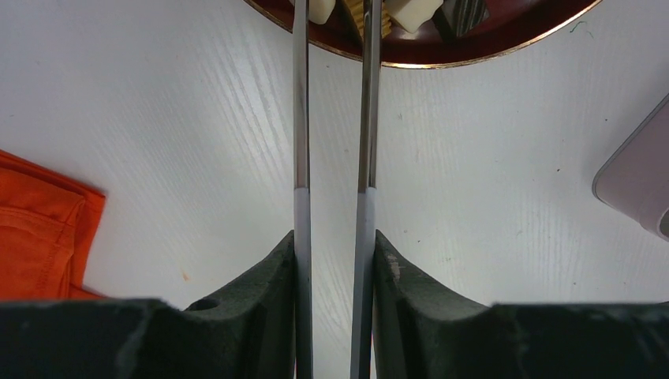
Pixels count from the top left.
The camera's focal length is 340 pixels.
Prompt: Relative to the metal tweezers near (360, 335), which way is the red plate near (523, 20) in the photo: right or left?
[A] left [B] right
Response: [B]

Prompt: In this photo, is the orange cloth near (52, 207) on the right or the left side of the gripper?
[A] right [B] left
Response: [B]

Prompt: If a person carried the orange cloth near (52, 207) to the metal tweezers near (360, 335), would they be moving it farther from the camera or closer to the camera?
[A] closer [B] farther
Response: [A]

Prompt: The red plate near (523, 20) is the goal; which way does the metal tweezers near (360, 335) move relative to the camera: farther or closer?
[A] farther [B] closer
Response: [A]

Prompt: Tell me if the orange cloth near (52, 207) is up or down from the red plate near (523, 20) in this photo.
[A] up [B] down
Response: [B]

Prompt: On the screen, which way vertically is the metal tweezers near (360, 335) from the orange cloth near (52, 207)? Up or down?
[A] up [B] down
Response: [B]

